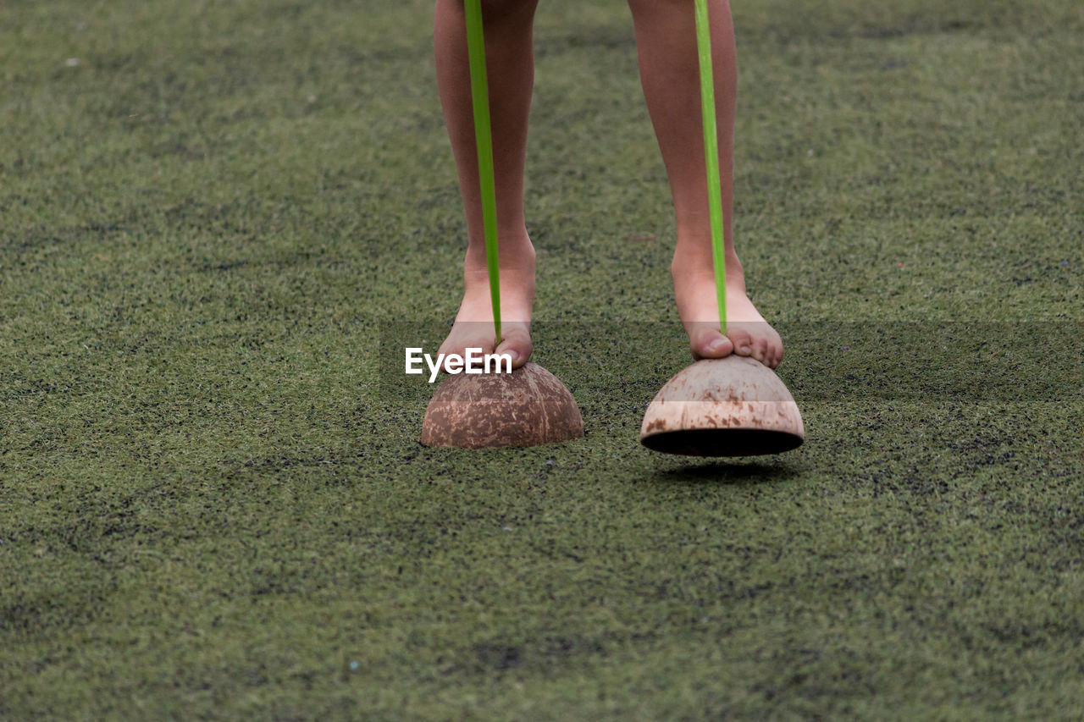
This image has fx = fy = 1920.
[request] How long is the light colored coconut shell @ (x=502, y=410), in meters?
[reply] 0.120 meters
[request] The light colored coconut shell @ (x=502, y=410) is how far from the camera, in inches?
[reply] 59.0 inches
